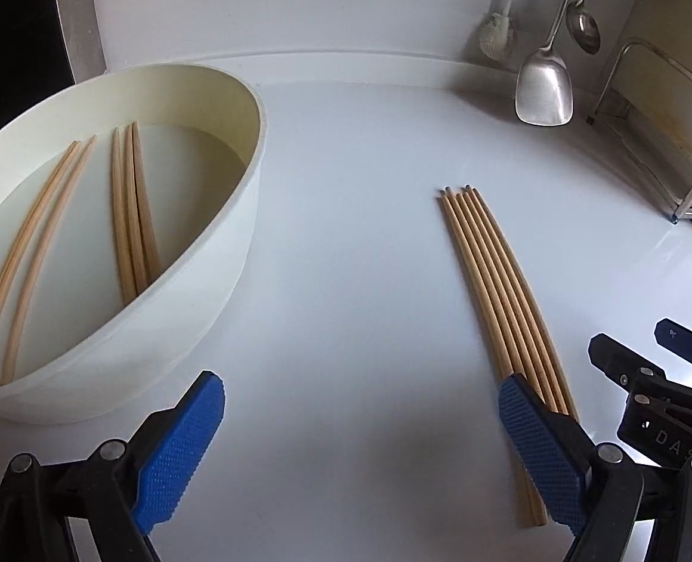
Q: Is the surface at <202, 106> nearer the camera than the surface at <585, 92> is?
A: yes
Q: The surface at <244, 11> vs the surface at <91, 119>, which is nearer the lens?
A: the surface at <91, 119>
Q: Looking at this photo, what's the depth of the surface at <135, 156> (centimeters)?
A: 23.9 cm
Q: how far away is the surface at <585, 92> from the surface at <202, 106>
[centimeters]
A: 51.2 cm
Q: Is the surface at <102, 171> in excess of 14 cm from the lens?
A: yes
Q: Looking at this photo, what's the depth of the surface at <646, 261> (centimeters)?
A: 25.9 cm
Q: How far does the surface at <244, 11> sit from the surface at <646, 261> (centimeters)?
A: 48.4 cm
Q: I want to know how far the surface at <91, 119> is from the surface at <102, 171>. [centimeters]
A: 7.4 cm
